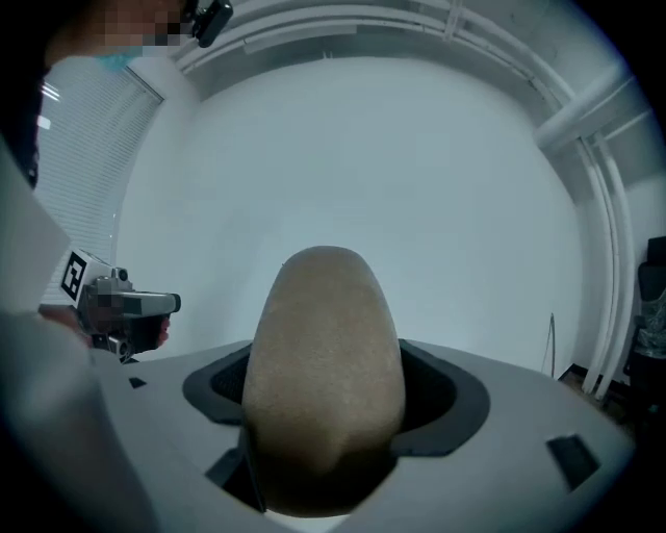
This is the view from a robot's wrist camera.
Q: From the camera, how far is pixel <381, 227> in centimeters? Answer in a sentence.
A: Pixel <381, 227> sits 56.5cm from the camera.
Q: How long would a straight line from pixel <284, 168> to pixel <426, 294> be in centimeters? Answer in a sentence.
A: The 3D distance between pixel <284, 168> and pixel <426, 294> comes to 77.9cm.
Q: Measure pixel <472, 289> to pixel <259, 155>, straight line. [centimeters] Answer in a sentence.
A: Pixel <472, 289> and pixel <259, 155> are 112.6cm apart.
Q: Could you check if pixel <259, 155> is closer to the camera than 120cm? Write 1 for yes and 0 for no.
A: 1
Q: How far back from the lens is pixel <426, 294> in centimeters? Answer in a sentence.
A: Relative to the camera, pixel <426, 294> sits at a depth of 54.2cm.
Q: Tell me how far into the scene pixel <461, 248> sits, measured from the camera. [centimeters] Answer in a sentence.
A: The image puts pixel <461, 248> at a depth of 53.3cm.
